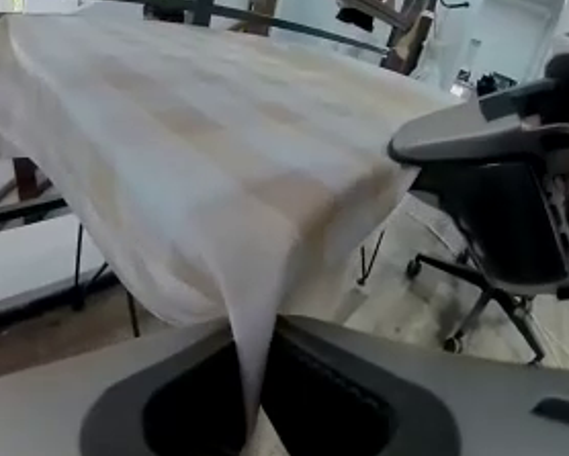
From the viewpoint of this photo, the point at 424,50 is 93 cm away.
The depth of the point at 512,19 is 395 cm.
As for the point at 27,293 and the point at 516,58, the farther away is the point at 516,58.
The distance from the camera to the point at 408,281 is 127 cm.
The point at 502,25 sits 411 cm from the camera.
In the real scene, the point at 424,238 and the point at 27,293 are separated by 165 cm, point to point.
